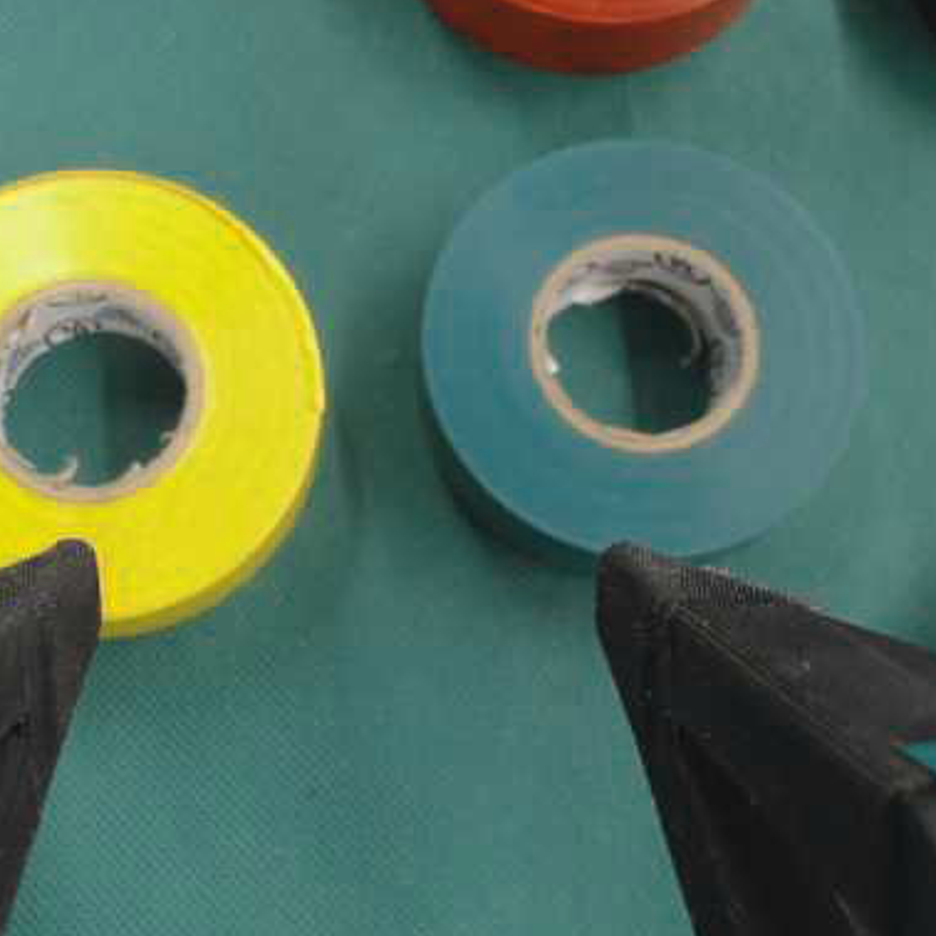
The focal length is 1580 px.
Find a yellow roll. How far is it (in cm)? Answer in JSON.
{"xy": [55, 256], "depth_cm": 25.0}
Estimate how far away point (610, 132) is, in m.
0.277
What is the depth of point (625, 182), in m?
0.257
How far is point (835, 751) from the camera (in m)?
0.102
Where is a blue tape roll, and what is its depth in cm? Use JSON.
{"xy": [672, 224], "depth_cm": 25.5}
